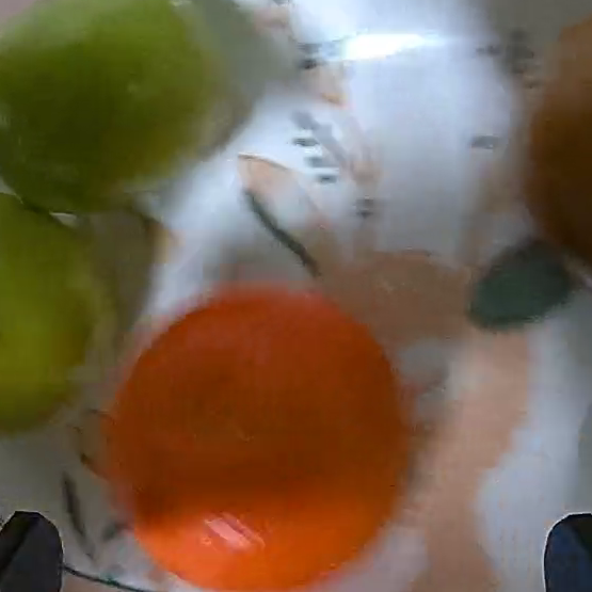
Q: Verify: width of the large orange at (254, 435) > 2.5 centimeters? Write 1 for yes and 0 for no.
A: 1
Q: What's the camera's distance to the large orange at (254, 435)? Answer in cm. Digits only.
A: 11.1
